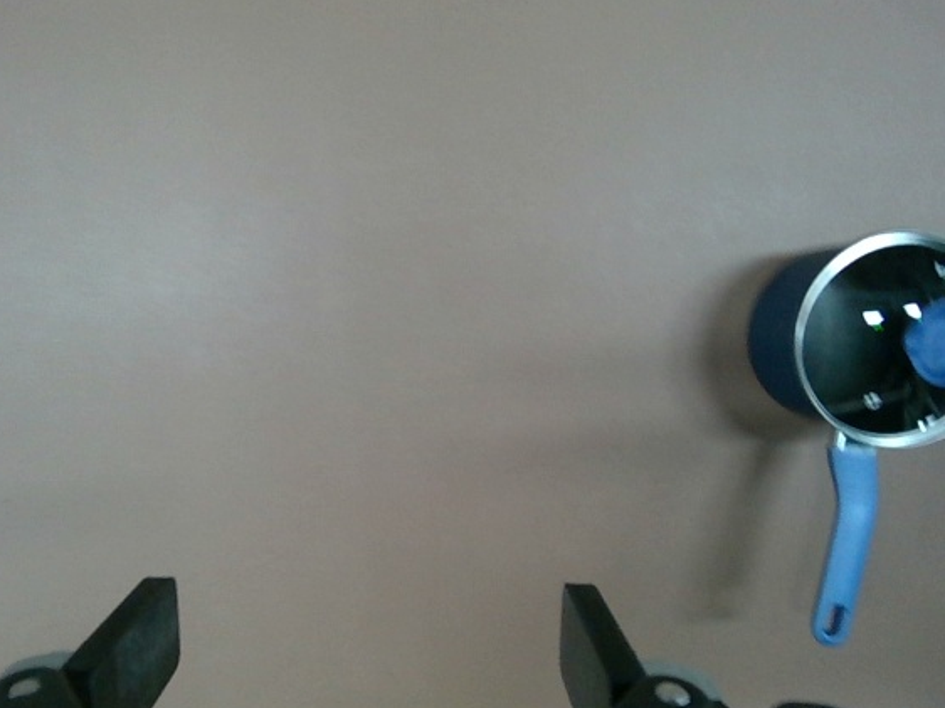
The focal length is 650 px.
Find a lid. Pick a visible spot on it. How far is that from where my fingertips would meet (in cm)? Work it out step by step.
Where the fingertips would meet: at (371, 620), depth: about 16.4 cm
Lid: at (871, 315), depth: about 56.8 cm
Forward = object depth - fingertip depth = 56.8 - 16.4 = 40.4 cm
Right of the fingertips: about 41.4 cm
Down from the fingertips: about -11.4 cm
Straight-line distance = sqrt(forward^2 + right^2 + down^2) = sqrt(40.4^2 + 41.4^2 + (-11.4)^2) = 59.0 cm
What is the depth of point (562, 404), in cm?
60.7
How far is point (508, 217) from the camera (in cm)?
59.1
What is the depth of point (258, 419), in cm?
60.0
